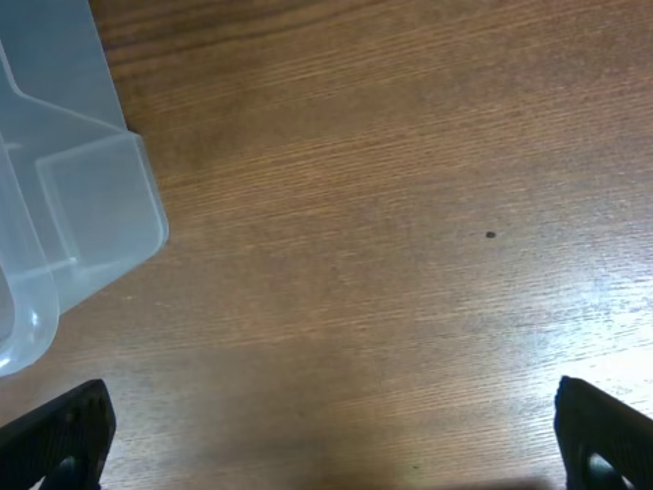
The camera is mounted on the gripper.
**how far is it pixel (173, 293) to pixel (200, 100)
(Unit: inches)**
4.8 inches.

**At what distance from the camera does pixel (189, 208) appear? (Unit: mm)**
272 millimetres.

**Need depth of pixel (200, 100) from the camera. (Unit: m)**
0.259 metres.

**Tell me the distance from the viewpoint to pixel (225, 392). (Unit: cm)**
29.1 centimetres.

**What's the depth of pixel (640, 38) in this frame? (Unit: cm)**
23.0 centimetres.

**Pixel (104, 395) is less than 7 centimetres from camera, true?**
No.

